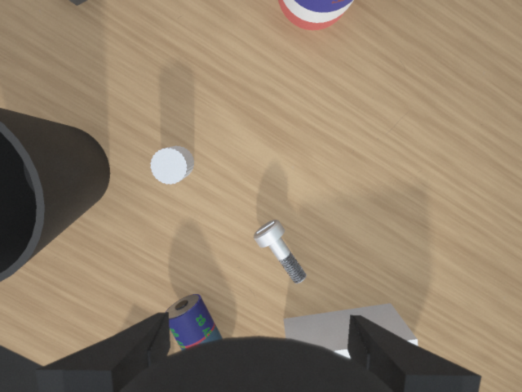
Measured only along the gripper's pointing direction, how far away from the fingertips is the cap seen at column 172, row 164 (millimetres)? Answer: Roughly 77 mm
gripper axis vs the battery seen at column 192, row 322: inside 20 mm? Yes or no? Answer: No
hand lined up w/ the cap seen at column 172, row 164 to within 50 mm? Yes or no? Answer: No
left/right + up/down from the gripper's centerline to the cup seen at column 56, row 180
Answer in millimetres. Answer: Left: 84 mm, up: 52 mm
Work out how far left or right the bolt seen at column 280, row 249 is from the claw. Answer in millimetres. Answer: Right: 12 mm
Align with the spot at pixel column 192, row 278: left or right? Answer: Left
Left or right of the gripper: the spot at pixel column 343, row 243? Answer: Right
